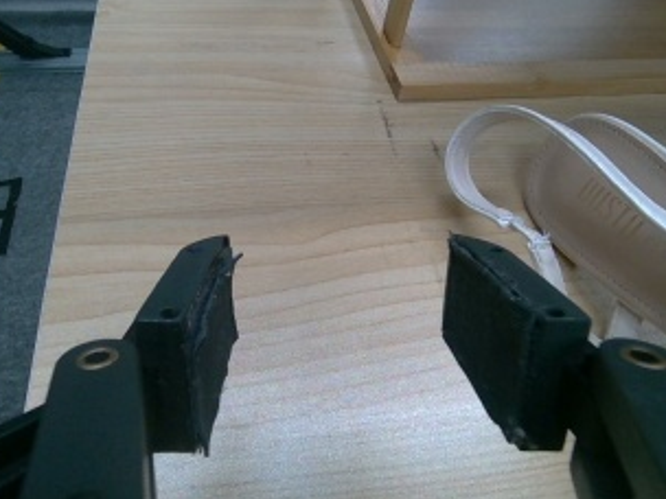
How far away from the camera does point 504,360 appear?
0.08 m

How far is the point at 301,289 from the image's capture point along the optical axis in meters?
0.17

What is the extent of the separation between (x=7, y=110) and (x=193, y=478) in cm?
118.0

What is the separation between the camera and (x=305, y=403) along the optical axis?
15.1cm

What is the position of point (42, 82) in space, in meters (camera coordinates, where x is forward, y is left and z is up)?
(1.072, 0.699, 0.405)

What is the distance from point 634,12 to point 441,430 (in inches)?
12.98

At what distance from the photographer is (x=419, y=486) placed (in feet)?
0.47

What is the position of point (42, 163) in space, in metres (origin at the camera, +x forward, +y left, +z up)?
(0.933, 0.606, 0.181)

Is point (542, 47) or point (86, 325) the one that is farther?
point (542, 47)

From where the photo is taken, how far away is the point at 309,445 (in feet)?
0.47

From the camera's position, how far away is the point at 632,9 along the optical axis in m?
0.34

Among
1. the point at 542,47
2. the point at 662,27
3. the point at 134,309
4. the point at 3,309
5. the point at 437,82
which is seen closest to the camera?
the point at 134,309

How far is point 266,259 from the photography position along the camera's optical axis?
0.18m

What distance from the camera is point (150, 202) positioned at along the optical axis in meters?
0.19

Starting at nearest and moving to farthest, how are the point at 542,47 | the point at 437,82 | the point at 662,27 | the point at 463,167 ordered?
the point at 463,167, the point at 437,82, the point at 542,47, the point at 662,27

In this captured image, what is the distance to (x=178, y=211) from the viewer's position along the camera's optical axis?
7.36 inches

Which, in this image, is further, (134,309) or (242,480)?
(134,309)

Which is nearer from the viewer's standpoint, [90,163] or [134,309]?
[134,309]

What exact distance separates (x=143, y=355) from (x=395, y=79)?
0.22 meters

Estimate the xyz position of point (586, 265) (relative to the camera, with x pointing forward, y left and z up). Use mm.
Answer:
(192, -97, -6)

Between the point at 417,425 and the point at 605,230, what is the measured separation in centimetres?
9.7

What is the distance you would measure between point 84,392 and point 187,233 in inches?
5.00

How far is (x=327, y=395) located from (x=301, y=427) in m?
0.01
